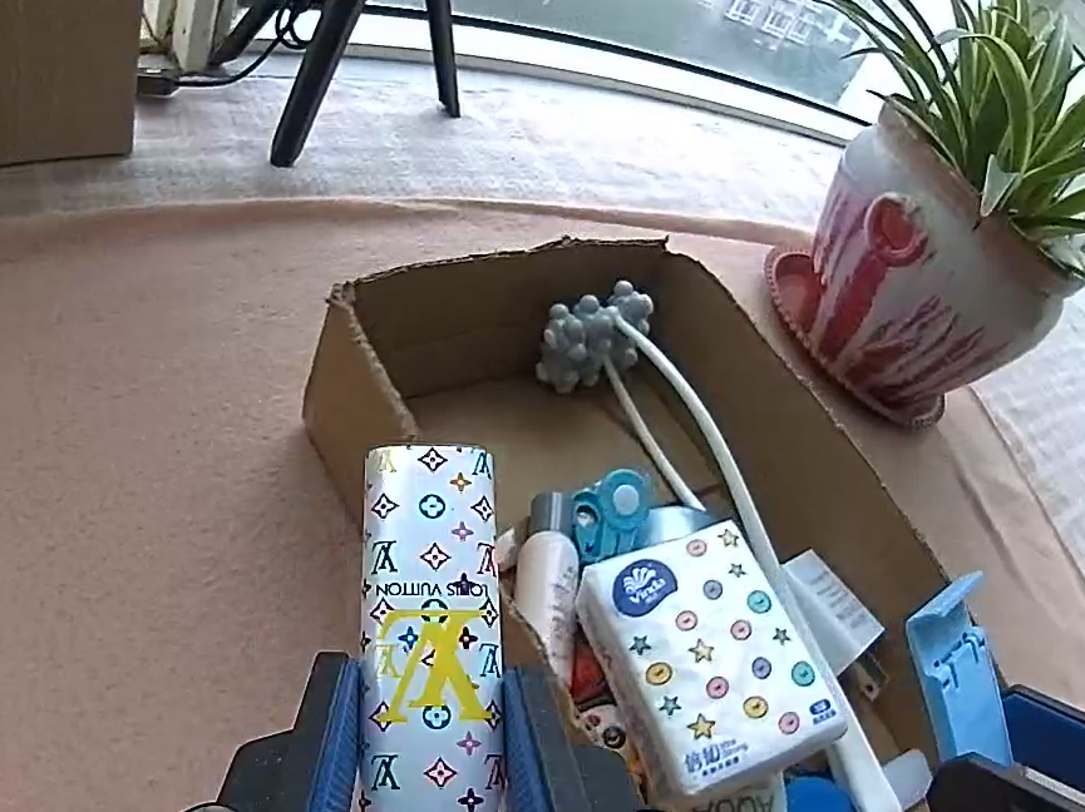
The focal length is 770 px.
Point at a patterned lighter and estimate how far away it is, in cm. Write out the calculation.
Location: (429, 801)
Endpoints: (362, 687), (500, 685)
Apparent span = sqrt((500 - 362)^2 + (687 - 685)^2) = 138 px
True span ≈ 2.1 cm
Depth = focal length * true span / apparent span = 770 * 2.1 / 138 = 11.7 cm
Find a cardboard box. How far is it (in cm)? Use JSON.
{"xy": [429, 353], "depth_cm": 27.8}
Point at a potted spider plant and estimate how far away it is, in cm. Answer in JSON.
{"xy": [1001, 184], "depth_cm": 18.7}
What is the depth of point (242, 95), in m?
0.405
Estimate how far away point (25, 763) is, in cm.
18.1
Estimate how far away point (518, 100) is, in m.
0.500
